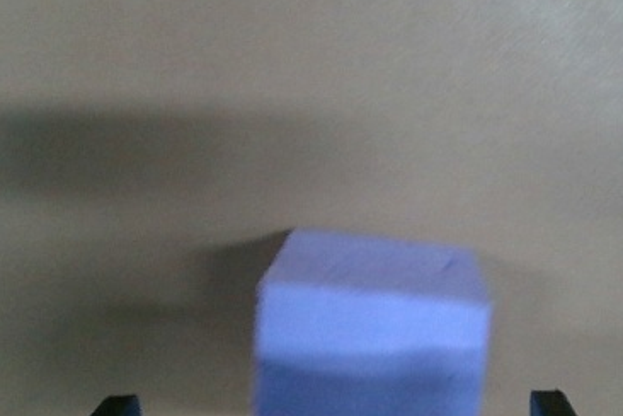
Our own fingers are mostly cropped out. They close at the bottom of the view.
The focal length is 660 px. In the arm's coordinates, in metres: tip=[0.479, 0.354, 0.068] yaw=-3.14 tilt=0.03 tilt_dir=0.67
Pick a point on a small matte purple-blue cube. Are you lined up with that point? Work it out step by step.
Small matte purple-blue cube: at (371, 324)
Spot straight below the gripper: (339, 394)
Gap right in the image ≈ 0.008 m
Gap up in the image ≈ 0.019 m
Image right, in the arm's axes = (cos(yaw), sin(yaw)) = (cos(-3.14), sin(-3.14)) = (-1.000, -0.002)
Image up, in the arm's axes = (-sin(yaw), cos(yaw)) = (0.002, -1.000)
Move = gap right * image right + gap up * image up = 0.008 * (-1.000, -0.002) + 0.019 * (0.002, -1.000) = (-0.008, -0.019) m
New position = tip + move = (0.479, 0.354) + (-0.008, -0.019) = (0.471, 0.335) m
Distance to move = sqrt((-0.008)^2 + (-0.019)^2) = 0.021 m
Lined up (within 0.02 m)? 0.021 >= 0.02, so no
